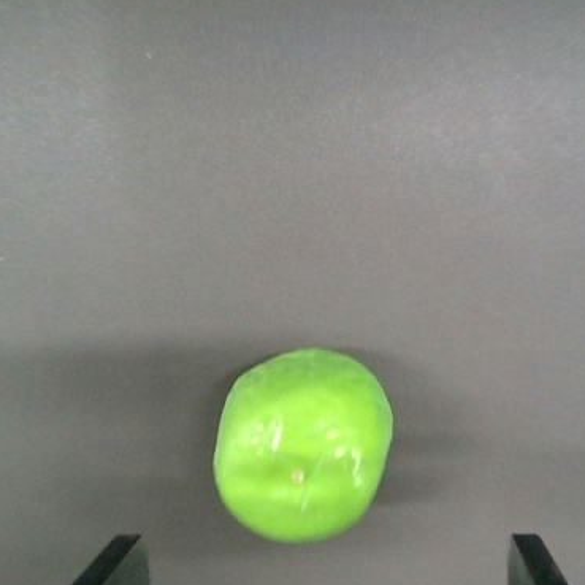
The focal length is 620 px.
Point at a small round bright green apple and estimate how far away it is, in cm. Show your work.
Position in the image: (308, 420)
Opposite edges: (278, 539), (325, 351)
Size in the image = √((325 - 278)² + (539 - 351)²) = 194 px
Real size ≈ 7.4 cm
Depth = focal length × real size / size in the image = 620 × 7.4 / 194 = 23.6 cm
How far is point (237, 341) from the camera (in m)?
0.279
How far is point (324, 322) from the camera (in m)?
0.278
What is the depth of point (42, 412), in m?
0.284
